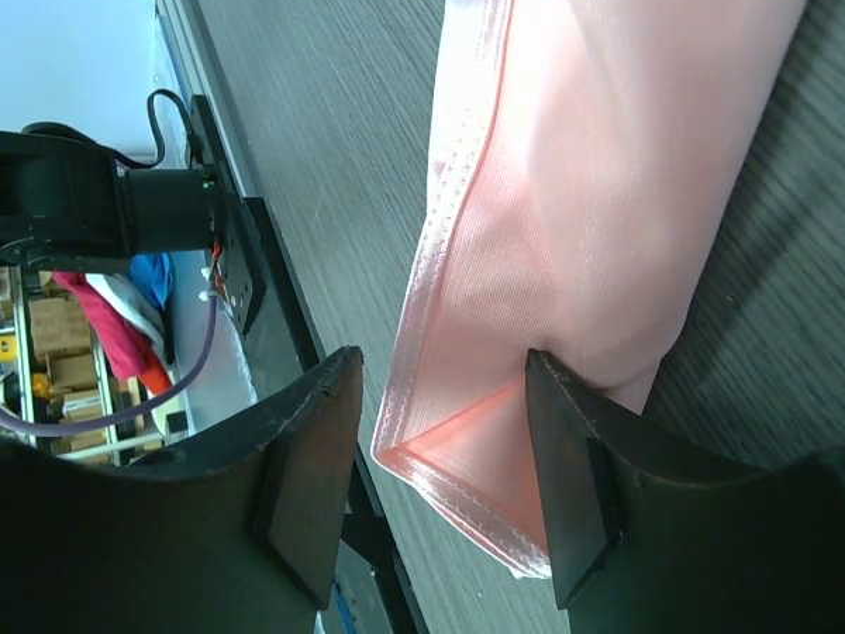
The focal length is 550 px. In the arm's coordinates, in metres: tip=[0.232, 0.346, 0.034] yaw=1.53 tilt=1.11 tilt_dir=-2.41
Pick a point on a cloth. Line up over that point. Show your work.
Cloth: at (602, 83)
Going straight down, the gripper lands at: (442, 361)
Offset right in the image ~ 0.045 m
Offset up in the image ~ 0.065 m
Image right, in the arm's axes = (cos(yaw), sin(yaw)) = (cos(1.53), sin(1.53)) = (0.041, 0.999)
Image up, in the arm's axes = (-sin(yaw), cos(yaw)) = (-0.999, 0.041)
Move = offset right * image right + offset up * image up = 0.045 * (0.041, 0.999) + 0.065 * (-0.999, 0.041) = (-0.063, 0.048) m
Goal = tip + move = (0.232, 0.346) + (-0.063, 0.048) = (0.169, 0.394) m
Length of the move = sqrt((-0.063)**2 + 0.048**2) = 0.079 m
Lined up before moving (within 0.02 m)? 0.079 >= 0.02, so no
